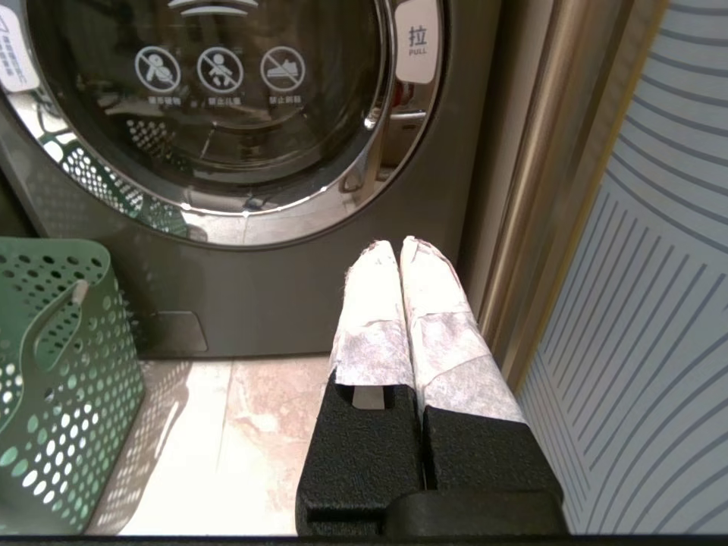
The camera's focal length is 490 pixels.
Prompt: Could you check if point x=717, y=111 is closer to the camera than 460 mm?
Response: Yes

Prompt: How far from point x=717, y=111 is point x=17, y=140 (mm)? Digits only.
Response: 749

Prompt: Could you estimate how far point x=17, y=140 is from the camera (mm)? Digits only.
Response: 638

Prompt: the depth at the ribbed striped panel at x=705, y=304 (mm)? Digits only.
Response: 239

Prompt: In three-dimensional space, how far apart are point x=111, y=247 and the ribbed striped panel at x=705, y=304 (mm)? Digits only.
Response: 762

Prompt: How far into the scene is point x=214, y=54, counting from the camera (mm)? Digits only.
Response: 572

Prompt: need distance point x=208, y=281 to point x=214, y=54
Give it in mm. Digits only.
Response: 365

